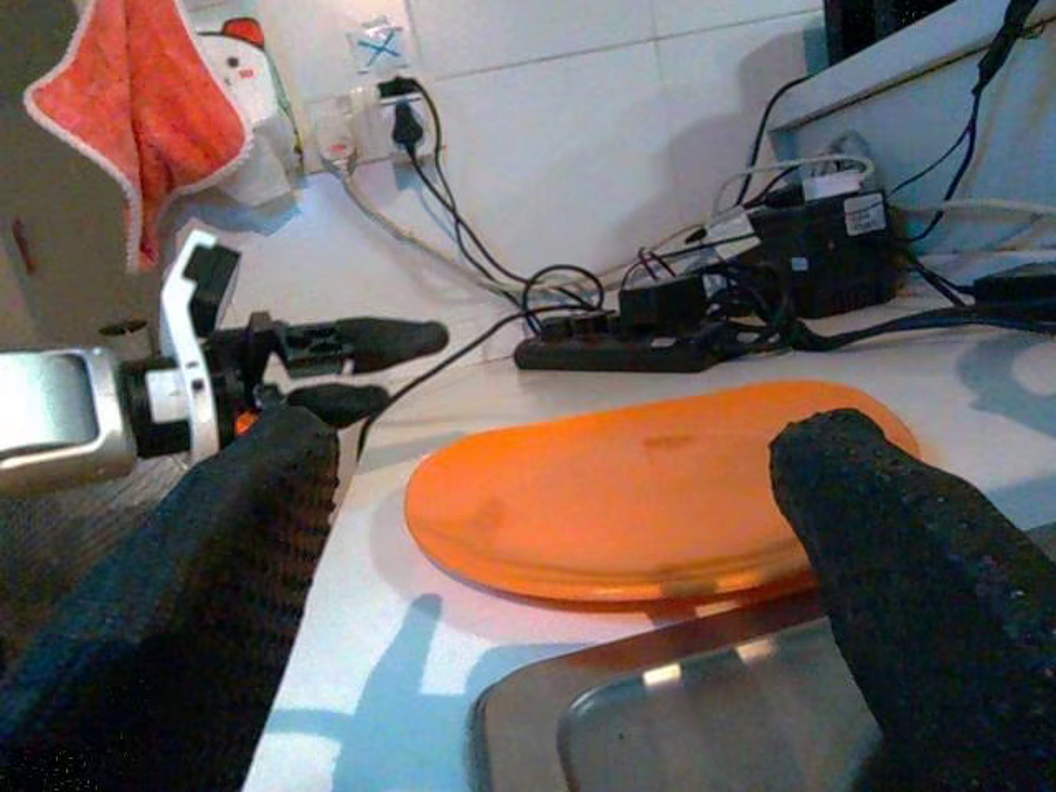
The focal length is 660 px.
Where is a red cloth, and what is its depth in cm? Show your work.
Location: (155, 98)
Edges: (86, 156), (212, 71)
Apparent size = sqrt((212 - 86)^2 + (156 - 71)^2) = 152 px
Real size ≈ 14.0 cm
Depth = focal length * real size / apparent size = 660 * 14.0 / 152 = 60.8 cm
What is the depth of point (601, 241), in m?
0.80
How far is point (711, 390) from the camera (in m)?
0.47
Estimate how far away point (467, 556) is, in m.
0.26
